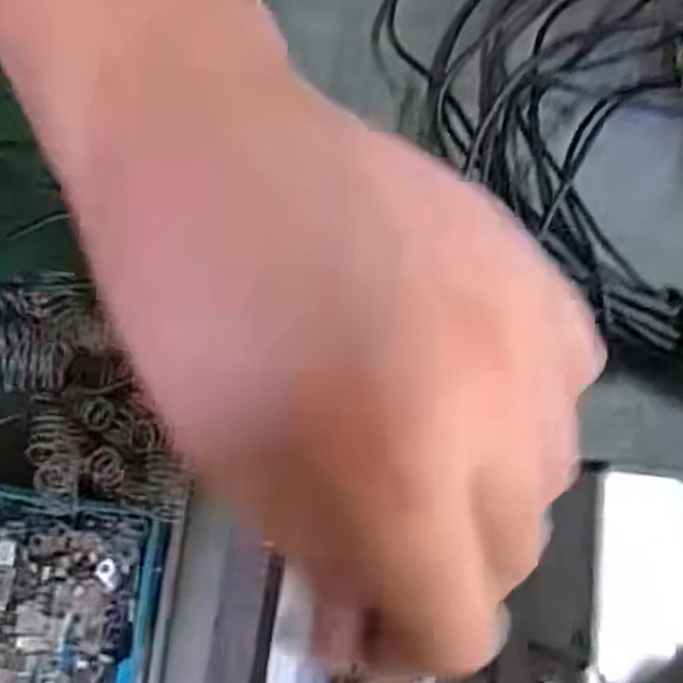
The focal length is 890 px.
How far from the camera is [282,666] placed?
0.856ft

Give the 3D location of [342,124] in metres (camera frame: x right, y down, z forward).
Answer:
(0.000, -0.043, 0.178)

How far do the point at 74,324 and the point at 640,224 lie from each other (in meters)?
0.210

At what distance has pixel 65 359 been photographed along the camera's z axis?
29.8 centimetres

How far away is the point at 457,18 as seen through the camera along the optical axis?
1.098 feet

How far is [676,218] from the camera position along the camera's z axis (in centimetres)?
34.4

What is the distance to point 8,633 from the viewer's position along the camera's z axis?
11.49 inches

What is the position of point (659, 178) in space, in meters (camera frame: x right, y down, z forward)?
(0.115, -0.060, 0.339)

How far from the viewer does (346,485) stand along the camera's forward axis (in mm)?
149

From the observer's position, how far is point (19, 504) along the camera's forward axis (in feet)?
0.942

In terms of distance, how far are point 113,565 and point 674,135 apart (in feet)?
0.817

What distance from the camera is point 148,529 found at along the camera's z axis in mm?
293

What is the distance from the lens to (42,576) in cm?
29.5

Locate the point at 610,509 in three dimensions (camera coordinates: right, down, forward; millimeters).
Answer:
(66, 42, 233)

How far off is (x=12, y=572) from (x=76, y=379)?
0.223ft

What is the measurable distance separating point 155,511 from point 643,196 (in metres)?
0.209
